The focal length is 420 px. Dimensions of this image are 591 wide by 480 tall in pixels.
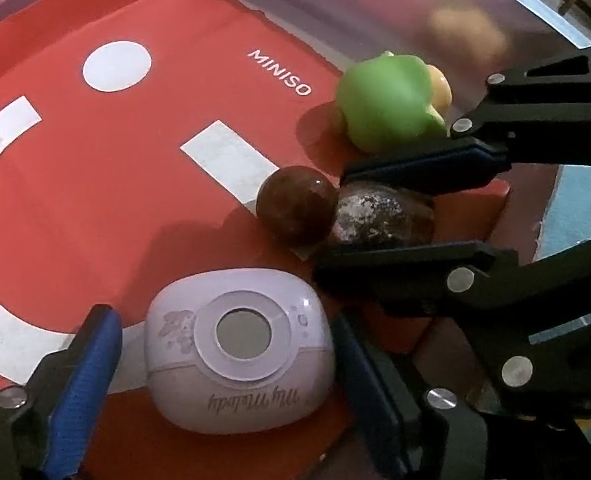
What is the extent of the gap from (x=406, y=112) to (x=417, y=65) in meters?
0.021

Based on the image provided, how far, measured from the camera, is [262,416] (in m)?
0.100

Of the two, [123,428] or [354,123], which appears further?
[354,123]

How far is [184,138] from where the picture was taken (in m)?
0.159

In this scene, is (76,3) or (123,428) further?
(76,3)

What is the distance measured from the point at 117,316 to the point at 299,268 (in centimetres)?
6.1

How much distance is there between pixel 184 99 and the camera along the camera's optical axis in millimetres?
167

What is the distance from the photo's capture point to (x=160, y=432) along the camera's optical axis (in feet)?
0.361

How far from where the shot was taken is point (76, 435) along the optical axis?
0.075 meters

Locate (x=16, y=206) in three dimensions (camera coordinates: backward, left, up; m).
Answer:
(-0.131, 0.102, 0.011)

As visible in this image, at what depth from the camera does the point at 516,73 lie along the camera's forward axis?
131 millimetres

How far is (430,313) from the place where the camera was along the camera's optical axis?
108 mm

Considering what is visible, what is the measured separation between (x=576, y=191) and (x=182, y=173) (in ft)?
0.659

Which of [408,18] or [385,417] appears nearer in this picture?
[385,417]

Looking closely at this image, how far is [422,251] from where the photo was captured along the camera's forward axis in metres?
0.109

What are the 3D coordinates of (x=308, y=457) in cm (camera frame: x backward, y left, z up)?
(-11.5, -0.6, -6.5)

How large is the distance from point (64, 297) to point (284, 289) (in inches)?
2.82

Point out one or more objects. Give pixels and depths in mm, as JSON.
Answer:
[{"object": "lilac pebble-shaped gadget", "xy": [238, 358], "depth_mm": 100}]
